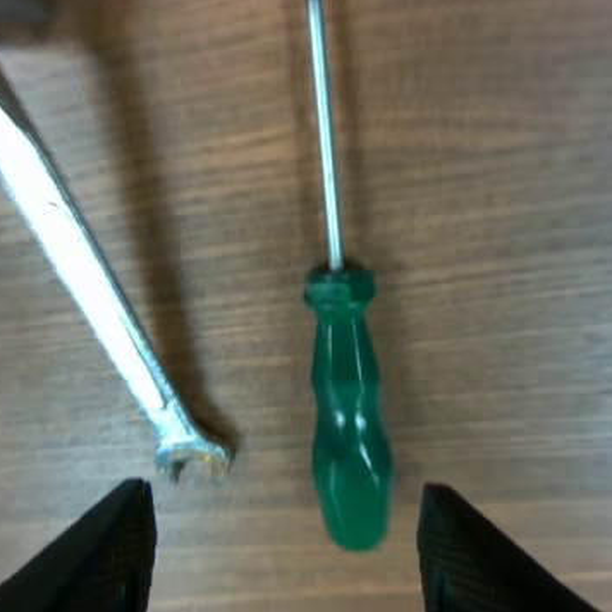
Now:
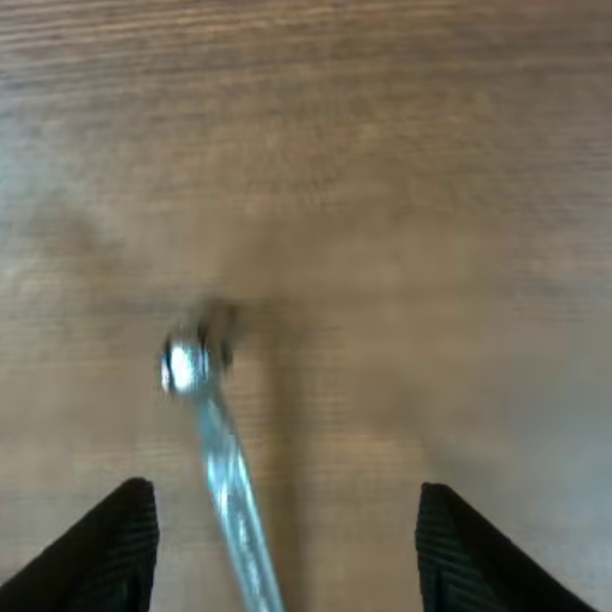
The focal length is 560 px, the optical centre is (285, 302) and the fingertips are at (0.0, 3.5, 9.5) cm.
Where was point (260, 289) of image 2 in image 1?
out of view
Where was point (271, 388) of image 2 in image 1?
[108, 91]
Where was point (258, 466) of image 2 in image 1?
[109, 200]
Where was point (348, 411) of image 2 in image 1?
[210, 108]
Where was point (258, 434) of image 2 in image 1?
[101, 157]
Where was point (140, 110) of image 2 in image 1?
out of view
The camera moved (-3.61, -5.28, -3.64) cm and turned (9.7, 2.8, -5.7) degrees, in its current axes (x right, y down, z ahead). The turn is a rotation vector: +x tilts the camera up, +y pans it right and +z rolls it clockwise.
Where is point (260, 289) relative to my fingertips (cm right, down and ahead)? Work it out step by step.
Same point in image 1: out of view, so can't triangulate
Depth by eye ≈ 15.2 cm
Right of the camera = (x - centre x) × depth / focal length = (260 - 285) × 15.2 / 560 = -0.7 cm
Down from the camera = (y - centre y) × depth / focal length = (289 - 302) × 15.2 / 560 = -0.4 cm
Offset = (right, down, depth) - fingertips = (-0.7, -0.4, 15.2) - (0.0, 3.5, 9.5) = (-0.7, -3.9, 5.7) cm
Between the fingers? no
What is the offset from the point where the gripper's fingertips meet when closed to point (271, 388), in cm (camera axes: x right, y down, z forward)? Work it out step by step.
Same point in image 1: (108, 91)
Lens distortion: small
Without the rotation = (108, 91) rotated by (-9.7, -2.8, 5.7) degrees = (104, 174)
Disparity in y = 174 - 388 = -214 px
Pixels from centre = 174 - 302 = -128 px
Depth = (focal length × move down - pixels from centre × move ahead) / disparity = (560 × (-5.28) - (-128) × (-3.64)) / (-214) = (-2956.8 - 465.92) / (-214) = -3422.72 / (-214) = 16.0 cm
Right of the camera = (x - centre x) × depth / focal length = (271 - 285) × 16.0 / 560 = -0.4 cm
Down from the camera = (y - centre y) × depth / focal length = (388 - 302) × 16.0 / 560 = 2.5 cm
Offset = (right, down, depth) - fingertips = (-0.4, 2.5, 16.0) - (0.0, 3.5, 9.5) = (-0.4, -1.0, 6.5) cm
Between the fingers? no
